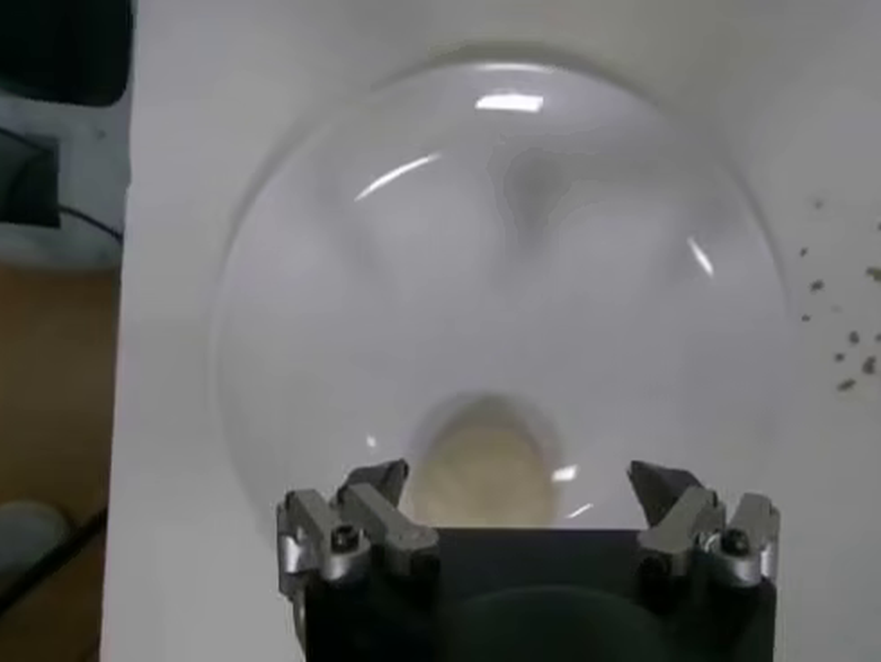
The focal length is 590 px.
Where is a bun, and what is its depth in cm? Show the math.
Location: (486, 466)
Edges: (419, 467), (549, 467)
Apparent span = 549 − 419 = 130 px
Real span ≈ 7.5 cm
Depth = focal length × real span ÷ apparent span = 590 × 7.5 ÷ 130 = 34.0 cm
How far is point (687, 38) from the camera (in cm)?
34.7
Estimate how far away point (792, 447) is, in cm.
35.7
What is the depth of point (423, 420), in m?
0.338
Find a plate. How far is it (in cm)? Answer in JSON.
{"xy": [272, 272], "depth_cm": 31.2}
